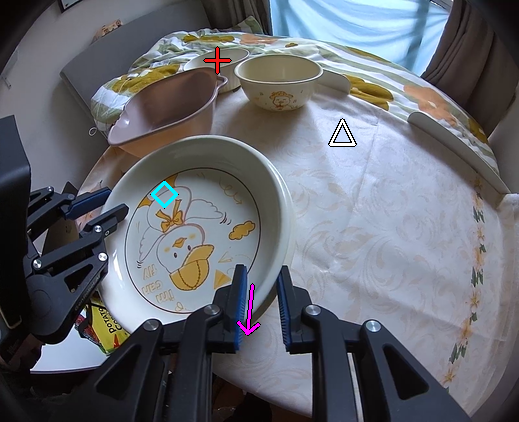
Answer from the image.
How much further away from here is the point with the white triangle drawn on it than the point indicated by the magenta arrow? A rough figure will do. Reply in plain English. Just about 7 cm.
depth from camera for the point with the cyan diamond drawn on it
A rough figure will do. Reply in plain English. Its depth is about 17 cm.
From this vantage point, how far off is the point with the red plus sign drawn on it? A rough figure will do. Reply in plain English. Approximately 26 cm.
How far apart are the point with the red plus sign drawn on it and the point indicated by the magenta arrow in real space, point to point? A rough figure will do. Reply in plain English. Roughly 39 cm.
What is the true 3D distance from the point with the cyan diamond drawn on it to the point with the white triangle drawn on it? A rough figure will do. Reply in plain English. Straight line: 20 cm.
